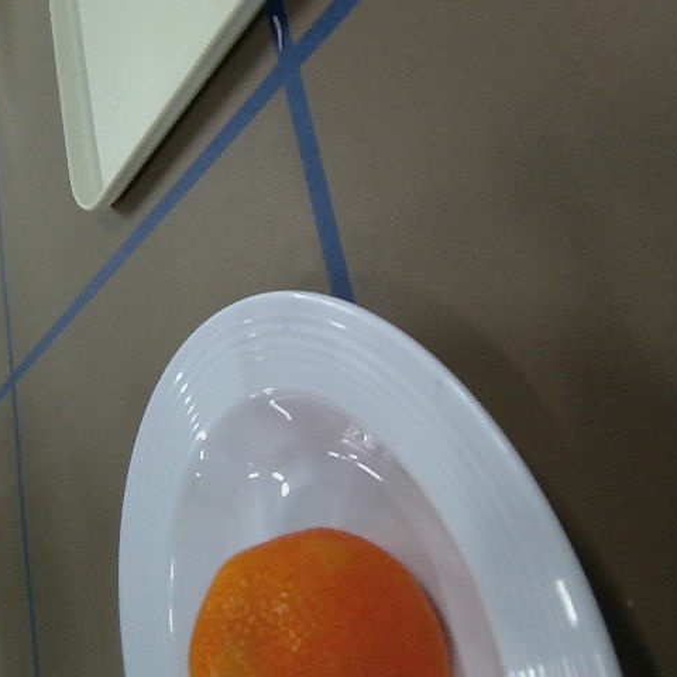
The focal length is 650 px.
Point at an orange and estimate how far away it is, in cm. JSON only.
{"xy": [315, 602], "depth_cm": 16.4}
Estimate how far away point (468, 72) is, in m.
0.188
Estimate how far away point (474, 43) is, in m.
0.186
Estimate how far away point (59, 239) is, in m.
0.453
